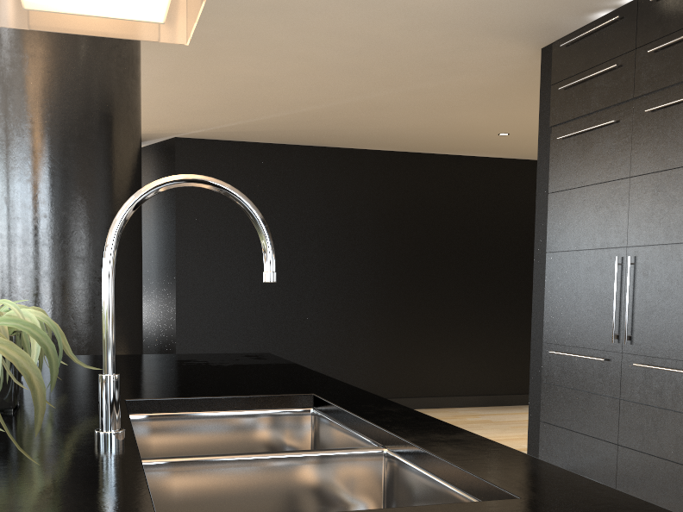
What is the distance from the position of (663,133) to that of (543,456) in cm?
192

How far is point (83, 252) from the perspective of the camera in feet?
11.6

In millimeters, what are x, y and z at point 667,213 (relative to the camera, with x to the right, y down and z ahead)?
(1500, -190, 3619)

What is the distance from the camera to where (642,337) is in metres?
3.72

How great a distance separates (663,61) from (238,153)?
466 centimetres

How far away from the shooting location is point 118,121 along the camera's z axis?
3.76 meters

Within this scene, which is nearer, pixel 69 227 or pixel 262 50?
pixel 69 227

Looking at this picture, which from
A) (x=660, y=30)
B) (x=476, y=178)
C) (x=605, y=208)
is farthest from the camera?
(x=476, y=178)

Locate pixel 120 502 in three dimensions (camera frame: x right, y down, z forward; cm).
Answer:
(-25, 28, 83)

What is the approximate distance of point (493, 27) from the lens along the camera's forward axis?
4375 mm

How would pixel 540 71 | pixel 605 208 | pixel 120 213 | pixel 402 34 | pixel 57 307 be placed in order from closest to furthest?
pixel 120 213
pixel 57 307
pixel 605 208
pixel 402 34
pixel 540 71

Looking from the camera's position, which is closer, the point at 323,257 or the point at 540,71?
the point at 540,71

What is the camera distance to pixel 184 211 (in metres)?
7.46

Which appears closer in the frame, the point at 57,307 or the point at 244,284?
the point at 57,307

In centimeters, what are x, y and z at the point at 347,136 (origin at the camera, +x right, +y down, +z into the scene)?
(5, -112, 744)

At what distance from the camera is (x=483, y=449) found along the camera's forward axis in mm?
1149

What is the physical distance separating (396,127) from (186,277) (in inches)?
96.4

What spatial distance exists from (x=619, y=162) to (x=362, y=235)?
13.9 ft

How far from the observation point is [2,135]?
11.2ft

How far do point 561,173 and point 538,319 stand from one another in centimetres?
86

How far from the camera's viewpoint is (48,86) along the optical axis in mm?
3476

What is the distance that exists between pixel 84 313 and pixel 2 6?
5.39 ft

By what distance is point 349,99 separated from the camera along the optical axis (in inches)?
236
